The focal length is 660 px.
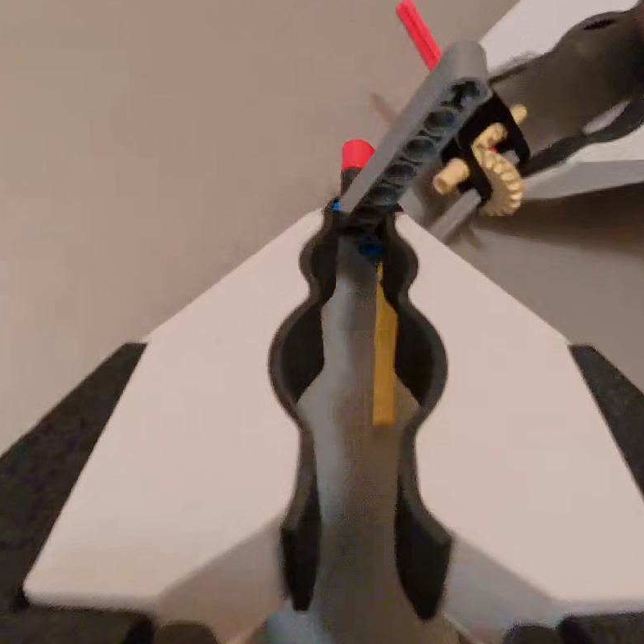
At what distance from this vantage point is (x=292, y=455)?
80mm

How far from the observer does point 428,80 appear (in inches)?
4.28

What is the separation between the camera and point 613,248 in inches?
8.62

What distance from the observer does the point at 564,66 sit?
0.768 ft

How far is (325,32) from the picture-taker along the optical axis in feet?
0.612

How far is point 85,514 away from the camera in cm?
7.4

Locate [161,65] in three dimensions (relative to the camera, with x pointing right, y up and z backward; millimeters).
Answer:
(-38, 63, -160)

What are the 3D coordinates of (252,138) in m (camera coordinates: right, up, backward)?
(-0.017, 0.047, -0.166)

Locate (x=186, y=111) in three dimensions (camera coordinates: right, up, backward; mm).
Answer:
(-32, 52, -160)

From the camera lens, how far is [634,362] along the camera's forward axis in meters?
0.208

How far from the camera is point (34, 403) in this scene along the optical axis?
0.129 metres

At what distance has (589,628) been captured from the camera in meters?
0.062
